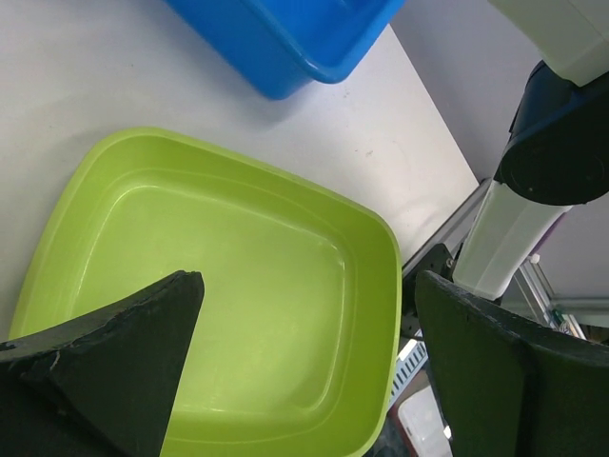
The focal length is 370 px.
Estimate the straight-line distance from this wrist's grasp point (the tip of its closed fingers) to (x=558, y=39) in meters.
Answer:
0.19

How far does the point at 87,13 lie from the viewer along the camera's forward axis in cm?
39.7

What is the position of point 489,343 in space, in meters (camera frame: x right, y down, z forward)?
(0.043, 0.026, 0.086)

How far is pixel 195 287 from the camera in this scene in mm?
147

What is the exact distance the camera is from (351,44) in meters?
0.43

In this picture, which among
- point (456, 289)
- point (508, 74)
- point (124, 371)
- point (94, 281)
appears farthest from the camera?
point (508, 74)

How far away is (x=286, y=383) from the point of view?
43.9 centimetres

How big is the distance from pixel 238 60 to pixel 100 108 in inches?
6.63

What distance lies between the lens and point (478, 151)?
0.71 metres

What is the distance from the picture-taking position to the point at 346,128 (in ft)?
1.82

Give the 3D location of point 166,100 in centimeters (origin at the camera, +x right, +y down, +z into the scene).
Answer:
(-15.8, -15.1, 42.5)

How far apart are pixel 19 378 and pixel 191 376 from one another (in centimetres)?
36.0

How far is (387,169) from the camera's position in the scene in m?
0.58

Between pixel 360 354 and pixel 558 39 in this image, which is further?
pixel 360 354

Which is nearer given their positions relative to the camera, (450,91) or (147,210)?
(147,210)

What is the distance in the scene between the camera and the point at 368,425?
15.87 inches

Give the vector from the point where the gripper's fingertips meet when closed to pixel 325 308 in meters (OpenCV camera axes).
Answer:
(0.027, 0.081, 0.334)

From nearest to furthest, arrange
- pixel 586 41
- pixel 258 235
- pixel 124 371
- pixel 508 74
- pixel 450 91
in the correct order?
1. pixel 124 371
2. pixel 586 41
3. pixel 258 235
4. pixel 508 74
5. pixel 450 91

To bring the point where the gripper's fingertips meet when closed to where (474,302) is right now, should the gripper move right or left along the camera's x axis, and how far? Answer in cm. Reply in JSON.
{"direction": "right", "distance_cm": 4.8}

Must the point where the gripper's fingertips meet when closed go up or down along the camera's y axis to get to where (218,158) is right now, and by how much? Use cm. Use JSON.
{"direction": "up", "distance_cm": 9.0}

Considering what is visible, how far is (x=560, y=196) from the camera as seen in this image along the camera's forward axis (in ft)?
0.82

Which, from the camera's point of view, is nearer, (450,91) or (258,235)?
(258,235)

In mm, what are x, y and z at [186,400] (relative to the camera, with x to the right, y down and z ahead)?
(-121, 173, 382)

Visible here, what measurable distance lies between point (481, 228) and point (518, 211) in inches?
1.76

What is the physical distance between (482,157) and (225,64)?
50.9 centimetres

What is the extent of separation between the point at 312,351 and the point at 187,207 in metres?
0.23

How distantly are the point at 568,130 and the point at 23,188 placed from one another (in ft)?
1.43
